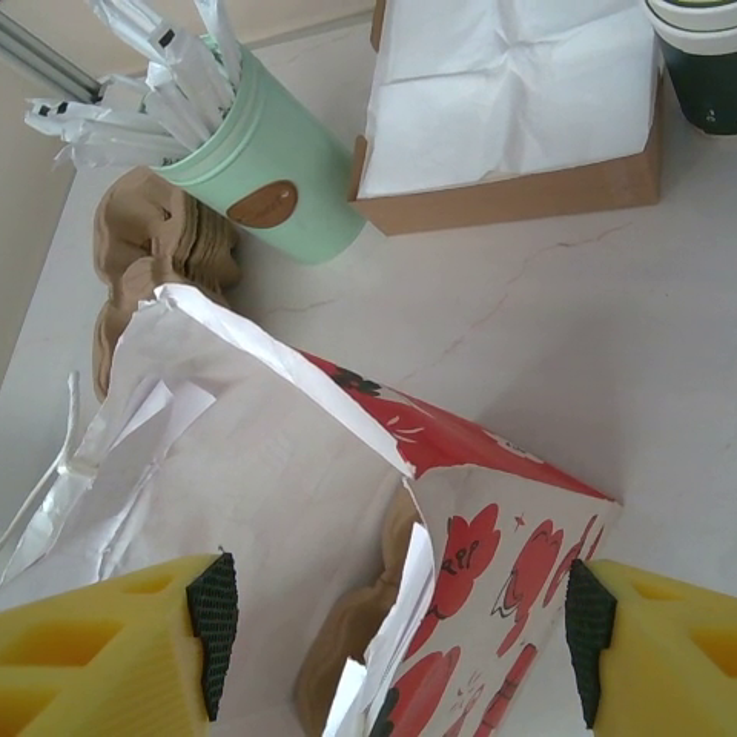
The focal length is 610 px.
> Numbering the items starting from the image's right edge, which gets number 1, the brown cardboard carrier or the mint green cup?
The brown cardboard carrier
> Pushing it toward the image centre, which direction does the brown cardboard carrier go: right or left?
Left
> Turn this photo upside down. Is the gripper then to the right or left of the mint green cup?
Left
